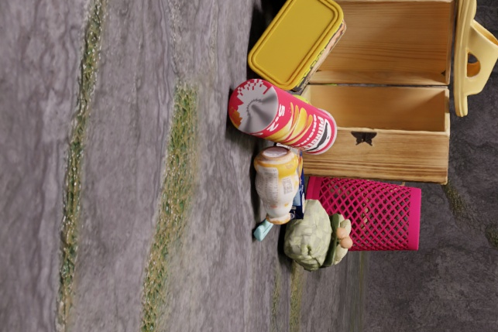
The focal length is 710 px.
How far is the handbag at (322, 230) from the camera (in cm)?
125.8
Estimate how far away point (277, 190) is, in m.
0.977
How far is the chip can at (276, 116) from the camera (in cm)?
95.0
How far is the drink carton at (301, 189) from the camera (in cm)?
114.8
